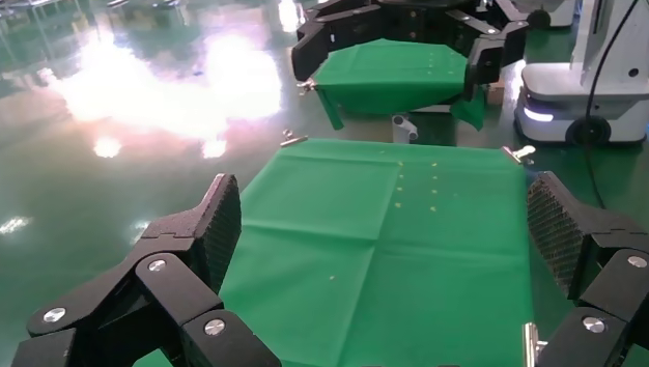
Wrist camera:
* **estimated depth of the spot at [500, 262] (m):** 0.785
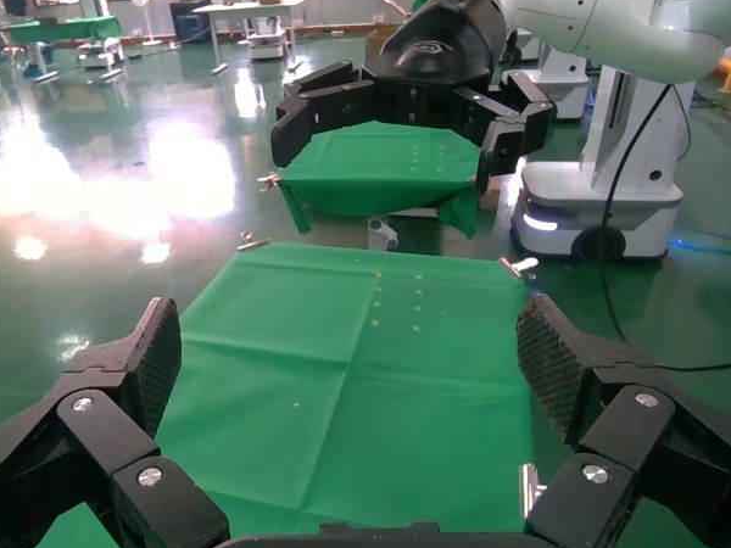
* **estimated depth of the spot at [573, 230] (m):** 2.510
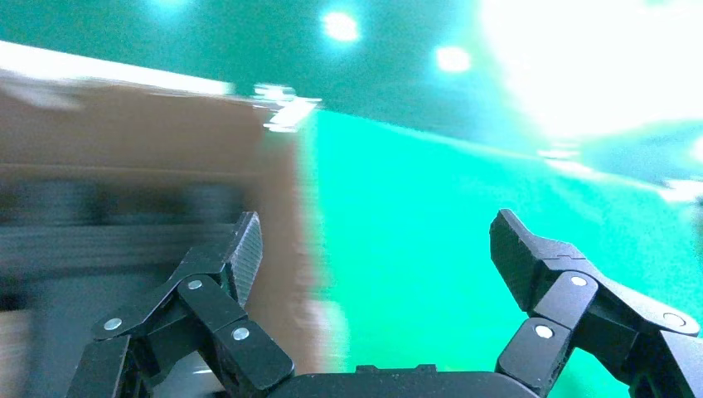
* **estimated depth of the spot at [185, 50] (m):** 0.456
